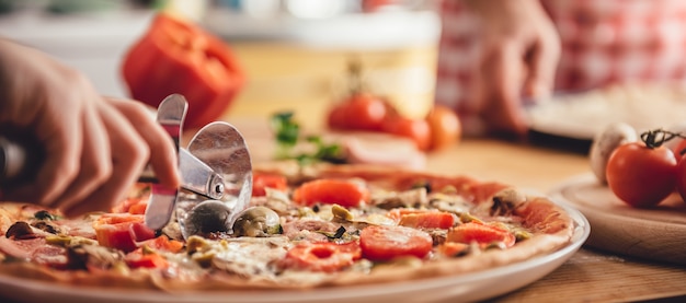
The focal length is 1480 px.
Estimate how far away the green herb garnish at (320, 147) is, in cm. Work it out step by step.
Endpoints: (275, 154), (345, 154)
Real size ≈ 5.2 cm
Apparent size = 345 - 275 = 70 px
Depth = focal length × real size / apparent size = 1480 × 5.2 / 70 = 109.9 cm
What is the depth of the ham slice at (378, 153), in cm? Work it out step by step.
Endpoints: (344, 146), (424, 154)
Real size ≈ 6.1 cm
Apparent size = √((424 - 344)² + (154 - 146)²) = 80 px
Depth = focal length × real size / apparent size = 1480 × 6.1 / 80 = 112.8 cm
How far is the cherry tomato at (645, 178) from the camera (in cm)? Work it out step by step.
Endpoints: (605, 174), (676, 174)
Real size ≈ 4.1 cm
Apparent size = 676 - 605 = 71 px
Depth = focal length × real size / apparent size = 1480 × 4.1 / 71 = 85.5 cm
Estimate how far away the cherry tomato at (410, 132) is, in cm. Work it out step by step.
Endpoints: (384, 119), (430, 142)
Real size ≈ 4.3 cm
Apparent size = √((430 - 384)² + (142 - 119)²) = 51 px
Depth = focal length × real size / apparent size = 1480 × 4.3 / 51 = 124.8 cm
